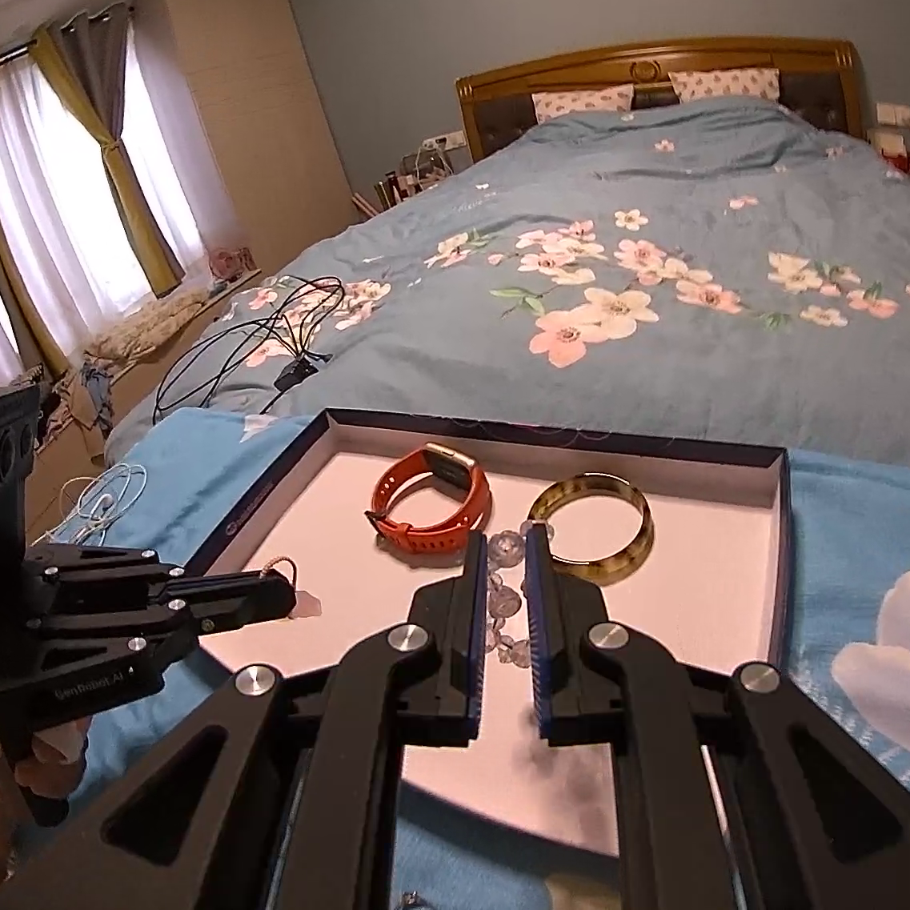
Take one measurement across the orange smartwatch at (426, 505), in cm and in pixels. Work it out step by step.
Actual size ≈ 6.3 cm
Opposite edges: (398, 548), (462, 453)
Size in the image = √((462 − 398)² + (548 − 453)²) = 115 px
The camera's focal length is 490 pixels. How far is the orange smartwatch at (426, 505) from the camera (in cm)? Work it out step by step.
Depth = focal length × actual size / size in the image = 490 × 6.3 / 115 = 26.8 cm
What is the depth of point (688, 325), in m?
0.486
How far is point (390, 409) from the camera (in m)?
0.515
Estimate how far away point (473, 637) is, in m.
0.083
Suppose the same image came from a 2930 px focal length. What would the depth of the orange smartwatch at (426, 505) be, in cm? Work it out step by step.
Depth = focal length × actual size / size in the image = 2930 × 6.3 / 115 = 160.5 cm
